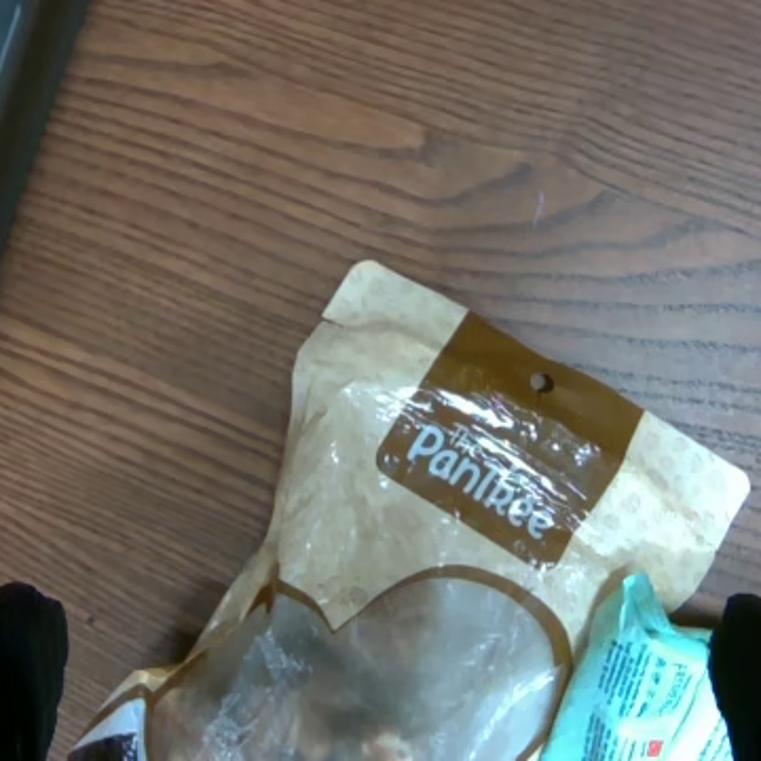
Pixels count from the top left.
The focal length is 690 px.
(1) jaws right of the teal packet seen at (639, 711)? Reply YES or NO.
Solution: NO.
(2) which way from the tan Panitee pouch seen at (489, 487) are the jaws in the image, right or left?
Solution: left
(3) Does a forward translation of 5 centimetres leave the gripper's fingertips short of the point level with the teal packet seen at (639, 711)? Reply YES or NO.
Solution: YES.
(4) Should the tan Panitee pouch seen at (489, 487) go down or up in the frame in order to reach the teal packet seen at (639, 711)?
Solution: down
